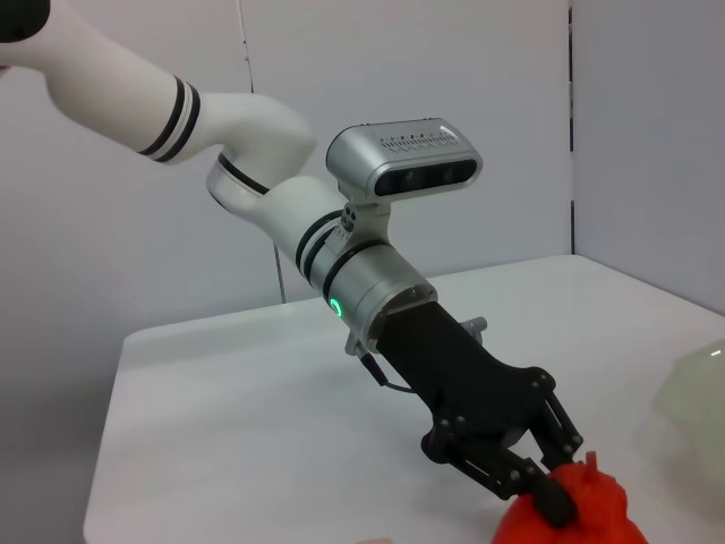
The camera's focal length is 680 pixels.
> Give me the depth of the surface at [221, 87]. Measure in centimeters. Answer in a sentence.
The depth of the surface at [221, 87] is 79.0 cm.
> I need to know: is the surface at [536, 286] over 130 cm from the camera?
nope
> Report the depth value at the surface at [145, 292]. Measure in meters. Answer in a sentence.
From the lens, the surface at [145, 292] is about 0.834 m away.
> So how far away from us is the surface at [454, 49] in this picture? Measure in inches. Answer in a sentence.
In camera coordinates, the surface at [454, 49] has a depth of 33.2 in.
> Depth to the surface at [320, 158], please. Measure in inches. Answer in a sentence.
The distance from the camera to the surface at [320, 158] is 33.1 in.
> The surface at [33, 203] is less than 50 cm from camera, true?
nope
